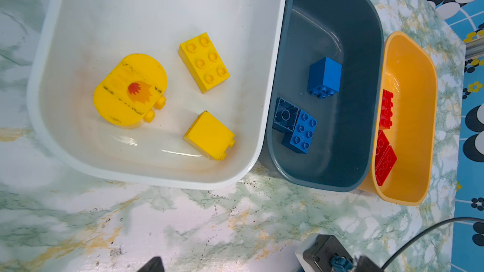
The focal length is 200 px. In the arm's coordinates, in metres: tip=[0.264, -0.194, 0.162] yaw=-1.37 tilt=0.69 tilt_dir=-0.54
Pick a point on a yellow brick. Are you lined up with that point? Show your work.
Yellow brick: pixel (202, 60)
Where the gripper would land if lowered straight down: (188, 203)
Gap right in the image: about 0.007 m
Gap up in the image: about 0.141 m
Image right, in the arm's axes = (cos(yaw), sin(yaw)) = (cos(-1.37), sin(-1.37)) = (0.199, -0.980)
Image up, in the arm's axes = (-sin(yaw), cos(yaw)) = (0.980, 0.199)
Move = gap right * image right + gap up * image up = 0.007 * (0.199, -0.980) + 0.141 * (0.980, 0.199) = (0.140, 0.021) m
New position = tip + move = (0.264, -0.194) + (0.140, 0.021) = (0.404, -0.173) m
Distance to move = sqrt(0.140^2 + 0.021^2) = 0.142 m
Lined up (within 0.02 m)? 0.142 >= 0.02, so no
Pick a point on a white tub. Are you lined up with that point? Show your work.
White tub: pixel (107, 20)
Where the gripper would land if lowered straight down: (188, 203)
Gap right in the image: about -0.076 m
Gap up in the image: about 0.168 m
Image right, in the arm's axes = (cos(yaw), sin(yaw)) = (cos(-1.37), sin(-1.37)) = (0.199, -0.980)
Image up, in the arm's axes = (-sin(yaw), cos(yaw)) = (0.980, 0.199)
Move = gap right * image right + gap up * image up = -0.076 * (0.199, -0.980) + 0.168 * (0.980, 0.199) = (0.150, 0.108) m
New position = tip + move = (0.264, -0.194) + (0.150, 0.108) = (0.414, -0.086) m
Distance to move = sqrt(0.150^2 + 0.108^2) = 0.185 m
Lined up (within 0.02 m)? 0.185 >= 0.02, so no
